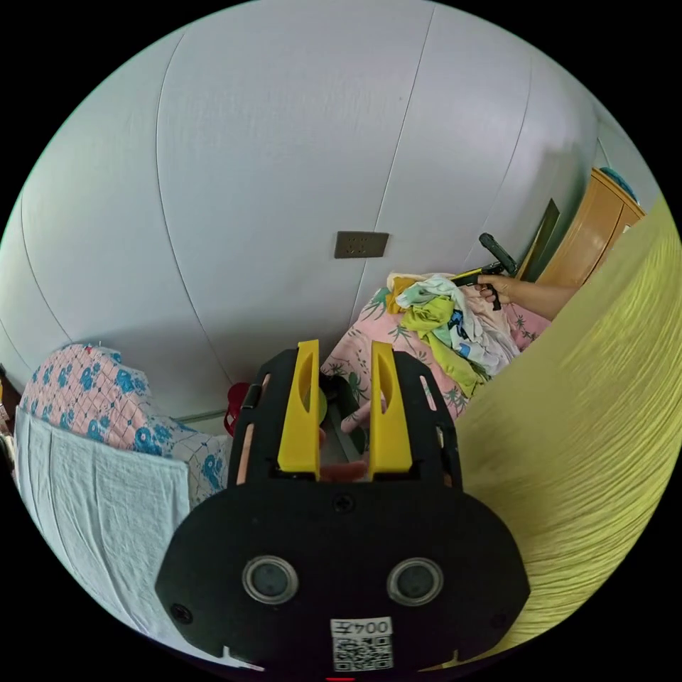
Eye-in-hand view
1. Between the surface at (237,236) and the surface at (366,340), how far is it, in cm?
59.6 centimetres
2. Which of the surface at (211,241) and the surface at (266,273) is at the greater distance from the camera?
the surface at (266,273)
3. Tell me how far it is between the surface at (211,241) and the surface at (253,362). Give it in cm.
65.4 centimetres
4. Need depth of the surface at (237,236) from the camera. Give it in cm.
51.4 centimetres
5. Estimate the distance from the camera to the surface at (244,283). Give it in cm.
64.8 centimetres
6. the surface at (253,362) vs the surface at (366,340), which is further away
the surface at (253,362)
7. Say the depth of the surface at (322,205). Give it in cm.
54.5 centimetres
